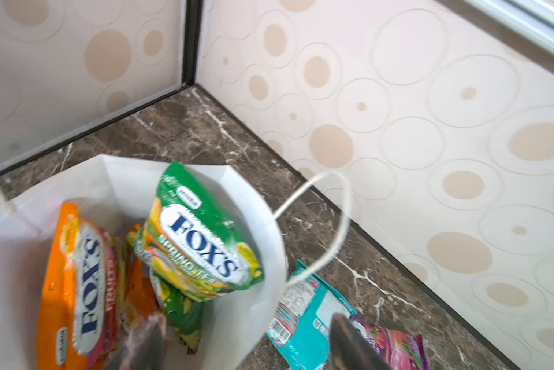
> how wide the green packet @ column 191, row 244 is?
11.4 cm
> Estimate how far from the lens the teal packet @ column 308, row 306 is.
43.3 cm
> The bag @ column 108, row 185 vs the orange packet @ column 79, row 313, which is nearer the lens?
The orange packet
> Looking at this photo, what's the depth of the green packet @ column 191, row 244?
23.0 cm
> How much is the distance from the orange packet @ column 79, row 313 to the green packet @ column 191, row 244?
9.9 cm
